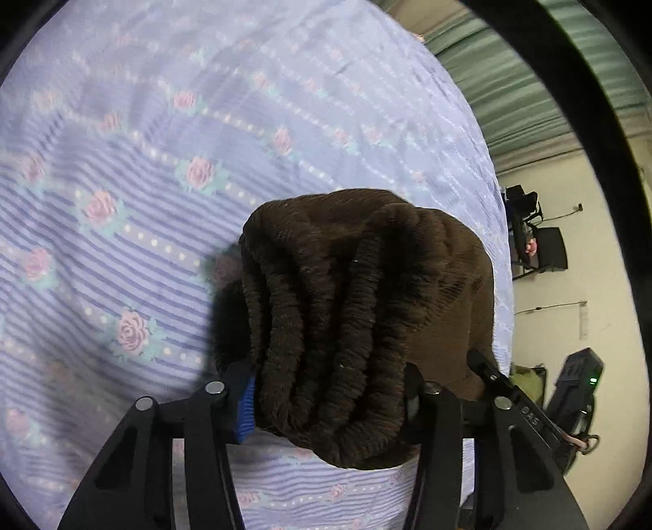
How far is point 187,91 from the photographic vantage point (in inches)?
4.25

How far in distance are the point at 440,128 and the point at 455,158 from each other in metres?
0.06

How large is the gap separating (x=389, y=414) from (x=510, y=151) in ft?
9.01

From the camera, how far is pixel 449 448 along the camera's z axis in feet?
0.15

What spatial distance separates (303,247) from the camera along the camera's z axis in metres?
0.09

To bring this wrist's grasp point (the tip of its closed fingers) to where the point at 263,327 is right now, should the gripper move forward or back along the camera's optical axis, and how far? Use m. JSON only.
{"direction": "back", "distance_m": 0.035}

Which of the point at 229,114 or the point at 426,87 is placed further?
the point at 426,87

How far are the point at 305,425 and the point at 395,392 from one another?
33mm

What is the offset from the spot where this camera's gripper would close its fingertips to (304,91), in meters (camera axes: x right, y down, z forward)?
(-0.014, -0.184, 0.031)

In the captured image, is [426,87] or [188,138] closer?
[188,138]

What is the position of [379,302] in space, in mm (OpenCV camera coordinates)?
(19, 9, 83)

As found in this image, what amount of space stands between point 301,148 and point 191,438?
16.7 centimetres

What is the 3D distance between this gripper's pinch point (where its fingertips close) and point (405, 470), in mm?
177

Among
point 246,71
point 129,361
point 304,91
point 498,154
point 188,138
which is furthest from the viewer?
point 498,154

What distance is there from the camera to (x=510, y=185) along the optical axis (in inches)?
76.65

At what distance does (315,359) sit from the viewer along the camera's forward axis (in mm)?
84

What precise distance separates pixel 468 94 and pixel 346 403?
2304mm

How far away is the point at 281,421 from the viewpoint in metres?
0.08

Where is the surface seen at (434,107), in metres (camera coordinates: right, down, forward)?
(0.206, -0.313, 0.354)

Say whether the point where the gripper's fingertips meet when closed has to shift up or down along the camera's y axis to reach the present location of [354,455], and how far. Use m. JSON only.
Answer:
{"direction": "down", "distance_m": 0.021}

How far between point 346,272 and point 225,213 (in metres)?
0.07

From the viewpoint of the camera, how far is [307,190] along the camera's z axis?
152 millimetres

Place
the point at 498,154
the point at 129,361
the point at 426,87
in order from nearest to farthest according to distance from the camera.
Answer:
the point at 129,361
the point at 426,87
the point at 498,154

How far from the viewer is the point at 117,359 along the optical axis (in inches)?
3.06

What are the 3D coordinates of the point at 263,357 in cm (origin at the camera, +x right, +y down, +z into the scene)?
(-2.3, 3.1, 9.2)

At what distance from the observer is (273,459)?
11.3cm

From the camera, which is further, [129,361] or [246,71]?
[246,71]
